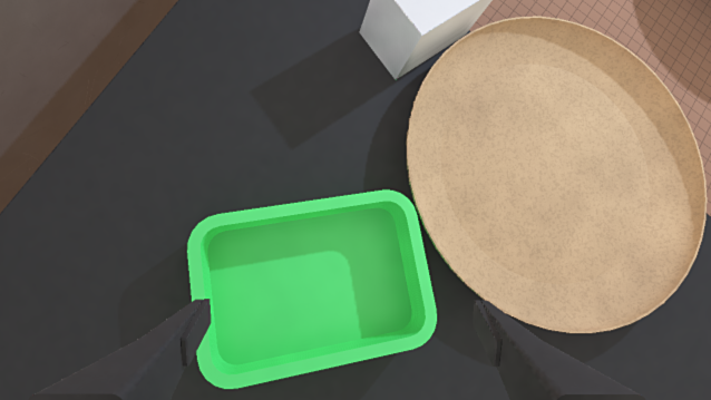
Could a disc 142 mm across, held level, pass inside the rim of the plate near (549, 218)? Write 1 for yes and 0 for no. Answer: 1
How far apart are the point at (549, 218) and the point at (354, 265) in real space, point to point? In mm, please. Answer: 149
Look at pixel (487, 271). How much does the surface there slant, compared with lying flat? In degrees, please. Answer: 18
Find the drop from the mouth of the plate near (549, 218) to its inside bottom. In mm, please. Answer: 19
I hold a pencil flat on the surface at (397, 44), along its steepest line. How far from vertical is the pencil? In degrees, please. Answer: 0
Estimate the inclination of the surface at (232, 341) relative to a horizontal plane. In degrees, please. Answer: 0
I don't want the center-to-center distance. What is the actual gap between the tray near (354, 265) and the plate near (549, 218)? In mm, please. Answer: 5
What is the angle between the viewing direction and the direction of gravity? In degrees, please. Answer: 14
